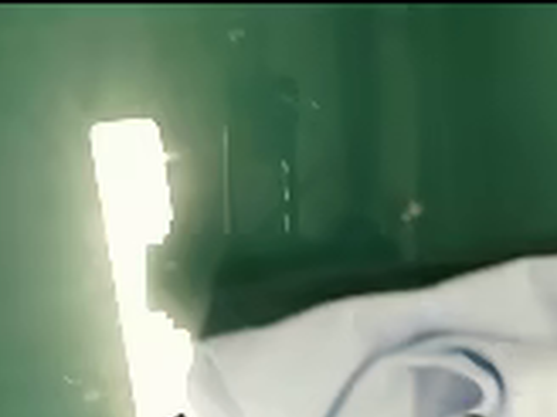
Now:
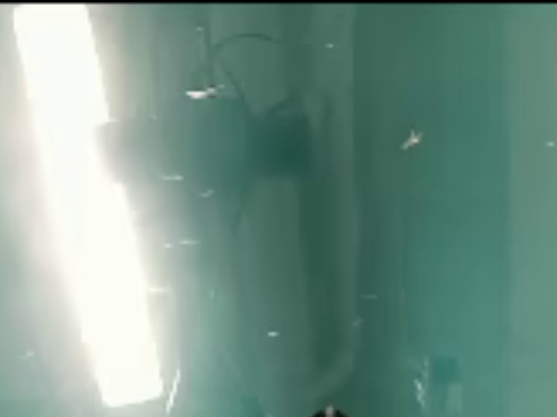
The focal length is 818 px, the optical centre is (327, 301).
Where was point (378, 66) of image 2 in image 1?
[365, 121]
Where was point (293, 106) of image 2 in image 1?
[267, 166]
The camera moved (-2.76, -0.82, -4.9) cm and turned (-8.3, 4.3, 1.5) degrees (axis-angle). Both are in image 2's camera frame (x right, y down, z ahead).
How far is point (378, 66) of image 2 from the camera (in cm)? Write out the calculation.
In image 1: (365, 121)
Lens distortion: small
With the camera's turn undone = (365, 121) rotated by (8.3, -4.3, -1.5) degrees = (297, -8)
Disparity in x = 297 - 378 = -81 px
Pixels from centre = 297 - 327 = -30 px
Depth = (focal length · move right - pixels from centre · move ahead) / disparity = (818 · (-2.76) - (-30) · (-4.9)) / (-81) = (-2257.68 - 147) / (-81) = -2404.68 / (-81) = 29.7 cm
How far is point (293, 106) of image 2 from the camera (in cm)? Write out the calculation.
In image 1: (267, 166)
Lens distortion: small
With the camera's turn undone = (267, 166) rotated by (8.3, -4.3, -1.5) degrees = (196, 41)
Disparity in x = 196 - 293 = -97 px
Pixels from centre = 196 - 327 = -131 px
Depth = (focal length · move right - pixels from centre · move ahead) / disparity = (818 · (-2.76) - (-131) · (-4.9)) / (-97) = (-2257.68 - 641.9) / (-97) = -2899.58 / (-97) = 29.9 cm
